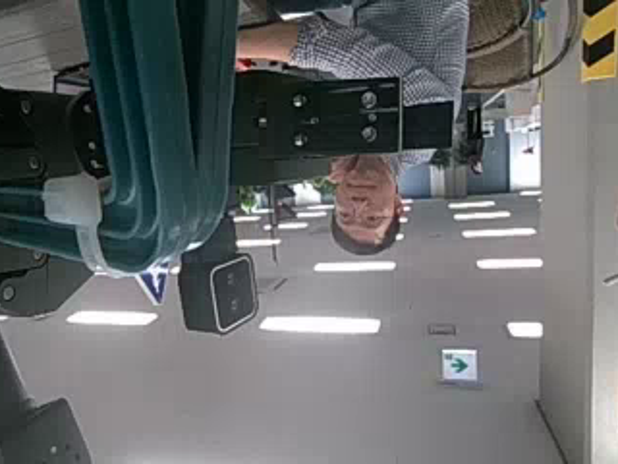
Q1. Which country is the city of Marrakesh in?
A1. Marrakesh is in Morocco.

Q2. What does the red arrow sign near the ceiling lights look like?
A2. The arrow is green, not red

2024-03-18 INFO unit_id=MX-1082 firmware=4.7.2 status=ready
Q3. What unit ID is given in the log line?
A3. MX-1082

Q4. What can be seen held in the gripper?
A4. Nothing that can be seen

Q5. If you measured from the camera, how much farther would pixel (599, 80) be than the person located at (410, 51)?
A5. The camera's distance to pixel (599, 80) is greater than its distance to the person located at (410, 51) by 0.69m.

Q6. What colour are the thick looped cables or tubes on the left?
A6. They are dark teal green.

